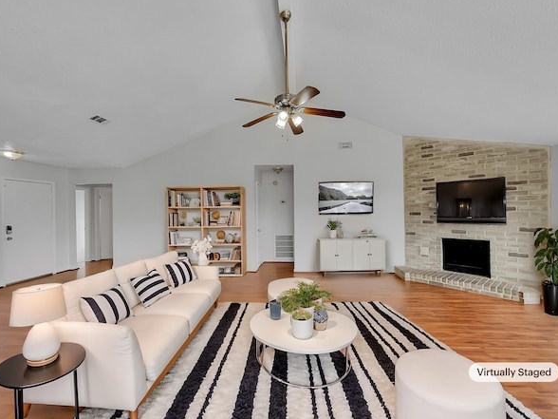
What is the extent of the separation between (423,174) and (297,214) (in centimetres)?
245

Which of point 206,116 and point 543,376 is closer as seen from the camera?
point 543,376

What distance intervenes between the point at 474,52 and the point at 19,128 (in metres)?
5.21

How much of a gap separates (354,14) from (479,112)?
2131mm

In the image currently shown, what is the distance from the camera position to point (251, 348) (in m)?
2.49

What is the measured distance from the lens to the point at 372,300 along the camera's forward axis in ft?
12.5

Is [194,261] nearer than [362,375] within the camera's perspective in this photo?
No

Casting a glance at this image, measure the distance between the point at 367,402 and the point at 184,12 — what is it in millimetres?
3368

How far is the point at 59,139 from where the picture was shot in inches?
158

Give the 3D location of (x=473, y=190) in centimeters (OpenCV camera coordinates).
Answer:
(314, -31, 450)

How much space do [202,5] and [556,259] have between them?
188 inches

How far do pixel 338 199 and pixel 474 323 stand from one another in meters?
2.99

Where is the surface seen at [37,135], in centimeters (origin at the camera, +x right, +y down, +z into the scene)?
(-338, -103, 377)

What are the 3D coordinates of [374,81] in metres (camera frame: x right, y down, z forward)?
(1.25, -1.68, 3.61)

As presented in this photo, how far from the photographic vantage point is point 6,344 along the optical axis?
8.78 ft

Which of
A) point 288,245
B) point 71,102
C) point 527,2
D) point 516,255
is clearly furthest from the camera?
point 288,245

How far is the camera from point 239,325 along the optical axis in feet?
9.79

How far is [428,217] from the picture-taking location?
16.7 ft

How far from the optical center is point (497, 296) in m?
3.91

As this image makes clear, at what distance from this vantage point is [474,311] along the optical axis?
3.42 m

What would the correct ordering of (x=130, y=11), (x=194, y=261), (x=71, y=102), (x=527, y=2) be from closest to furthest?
1. (x=527, y=2)
2. (x=130, y=11)
3. (x=71, y=102)
4. (x=194, y=261)

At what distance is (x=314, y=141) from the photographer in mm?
5507

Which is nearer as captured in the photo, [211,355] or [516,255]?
[211,355]
